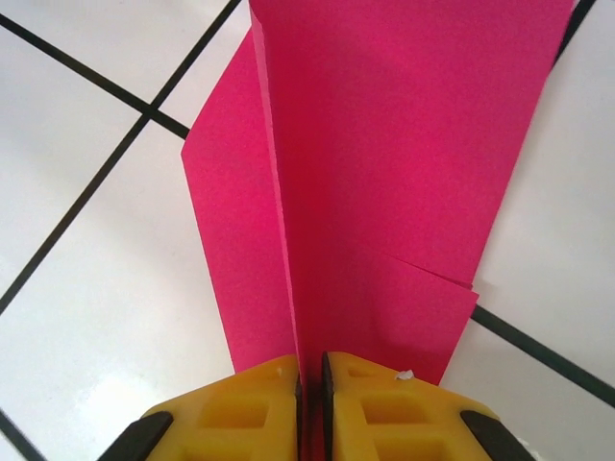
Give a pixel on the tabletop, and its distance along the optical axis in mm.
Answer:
[87,289], 114 mm

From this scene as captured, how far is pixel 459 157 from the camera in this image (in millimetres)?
101

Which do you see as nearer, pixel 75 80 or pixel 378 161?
pixel 378 161

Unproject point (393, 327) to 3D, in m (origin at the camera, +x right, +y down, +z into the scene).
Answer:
(0.022, 0.023, 0.095)

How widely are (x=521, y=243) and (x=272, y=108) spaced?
0.260 ft

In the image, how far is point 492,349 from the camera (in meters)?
0.091

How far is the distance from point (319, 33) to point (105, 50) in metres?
0.080

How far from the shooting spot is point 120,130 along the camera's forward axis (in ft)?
0.416

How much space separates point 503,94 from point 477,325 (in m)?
0.062

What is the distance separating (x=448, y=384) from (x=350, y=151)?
66 mm

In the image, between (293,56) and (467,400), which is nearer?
(467,400)

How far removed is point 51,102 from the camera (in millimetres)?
135

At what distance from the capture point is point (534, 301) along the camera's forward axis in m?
0.092

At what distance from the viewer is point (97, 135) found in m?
0.128

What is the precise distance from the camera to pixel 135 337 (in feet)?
0.354

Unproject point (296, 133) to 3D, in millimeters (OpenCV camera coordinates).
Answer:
(-3, -30, 112)

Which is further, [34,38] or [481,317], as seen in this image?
[34,38]

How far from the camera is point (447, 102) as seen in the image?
4.10 inches
